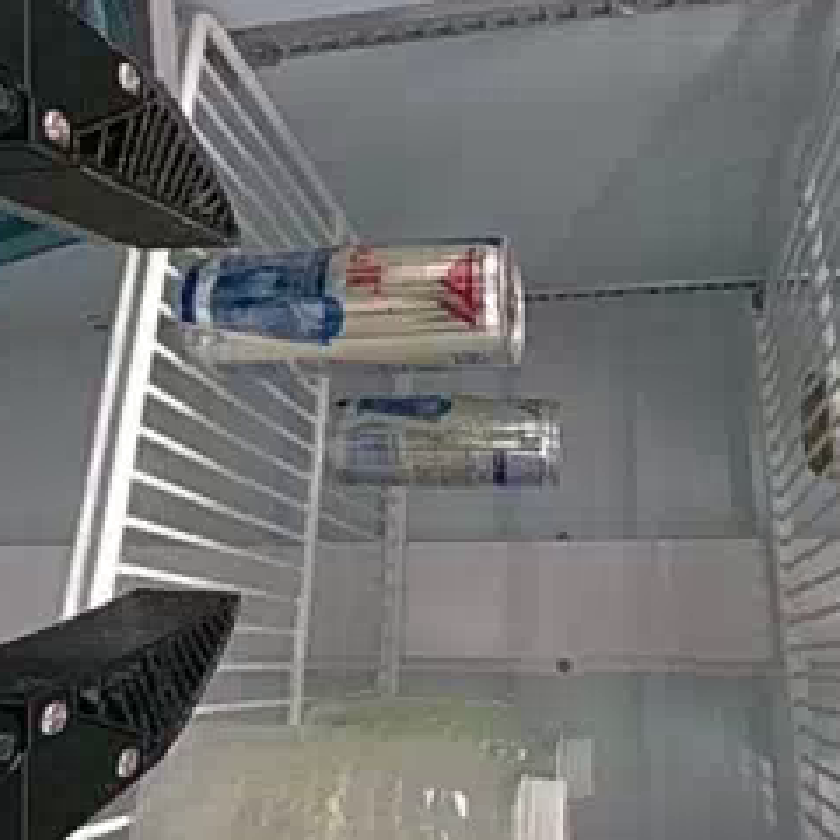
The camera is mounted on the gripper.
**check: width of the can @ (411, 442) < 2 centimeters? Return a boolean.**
false

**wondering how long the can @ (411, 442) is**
12.9 centimeters

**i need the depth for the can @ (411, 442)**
42.9 centimeters

